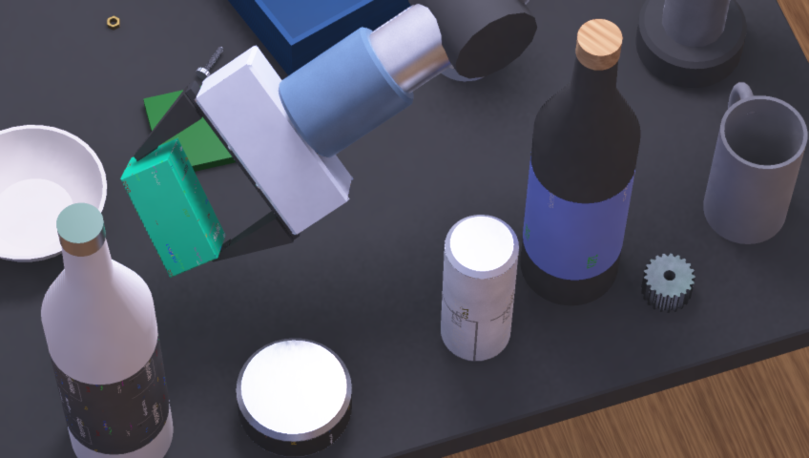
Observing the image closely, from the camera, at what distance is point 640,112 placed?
1.97m

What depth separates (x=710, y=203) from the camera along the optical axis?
6.209 feet

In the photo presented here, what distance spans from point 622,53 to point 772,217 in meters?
0.21

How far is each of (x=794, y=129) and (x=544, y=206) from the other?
0.708 ft

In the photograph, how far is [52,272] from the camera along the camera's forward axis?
1884mm

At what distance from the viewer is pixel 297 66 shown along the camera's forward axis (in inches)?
77.26

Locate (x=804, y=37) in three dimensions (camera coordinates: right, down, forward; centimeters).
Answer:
(49.0, -23.4, 299.7)

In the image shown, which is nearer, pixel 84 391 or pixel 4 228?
pixel 84 391

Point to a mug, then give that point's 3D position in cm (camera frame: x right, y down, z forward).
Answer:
(747,187), at (25.7, -3.1, 183.4)

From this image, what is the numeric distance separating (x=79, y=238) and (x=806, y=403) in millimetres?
1372

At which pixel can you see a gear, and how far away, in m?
(668, 282), 1.857 m

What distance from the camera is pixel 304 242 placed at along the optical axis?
74.78 inches

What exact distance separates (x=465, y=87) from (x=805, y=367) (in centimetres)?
92.6

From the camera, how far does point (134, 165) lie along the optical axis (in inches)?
69.80

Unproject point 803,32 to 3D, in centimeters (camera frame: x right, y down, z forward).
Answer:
(48.9, -24.0, 300.1)

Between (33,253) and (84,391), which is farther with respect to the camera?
(33,253)

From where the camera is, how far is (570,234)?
5.848 feet

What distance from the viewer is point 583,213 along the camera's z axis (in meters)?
1.75

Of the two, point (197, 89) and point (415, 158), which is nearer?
point (197, 89)
